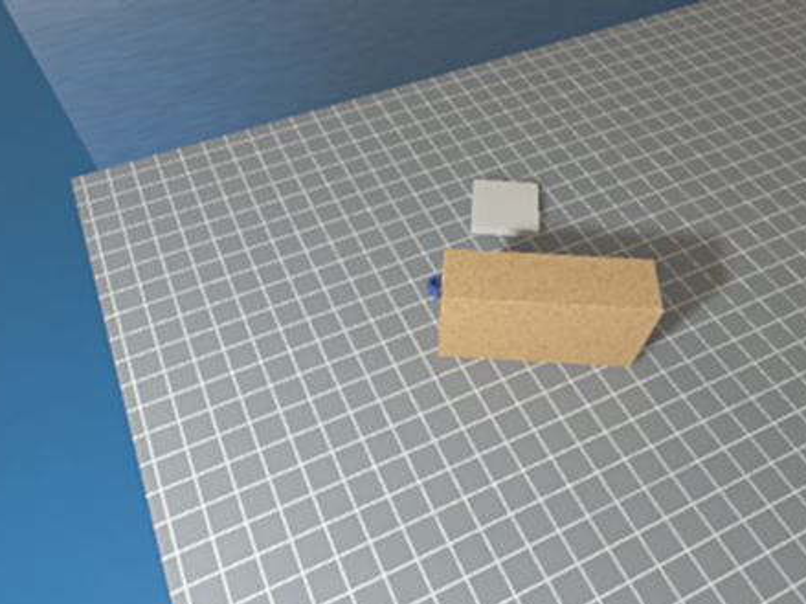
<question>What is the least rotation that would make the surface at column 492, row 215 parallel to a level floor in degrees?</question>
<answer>0</answer>
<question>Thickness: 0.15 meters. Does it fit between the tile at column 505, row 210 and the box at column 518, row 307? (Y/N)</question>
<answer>N.</answer>
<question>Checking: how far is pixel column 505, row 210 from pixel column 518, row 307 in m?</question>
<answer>0.19</answer>
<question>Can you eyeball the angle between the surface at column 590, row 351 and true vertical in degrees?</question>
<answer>0</answer>
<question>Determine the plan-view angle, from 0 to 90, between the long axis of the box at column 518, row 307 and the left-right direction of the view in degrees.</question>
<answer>4</answer>
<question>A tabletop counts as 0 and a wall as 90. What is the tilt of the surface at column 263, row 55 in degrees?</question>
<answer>90</answer>
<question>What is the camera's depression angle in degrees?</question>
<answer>53</answer>
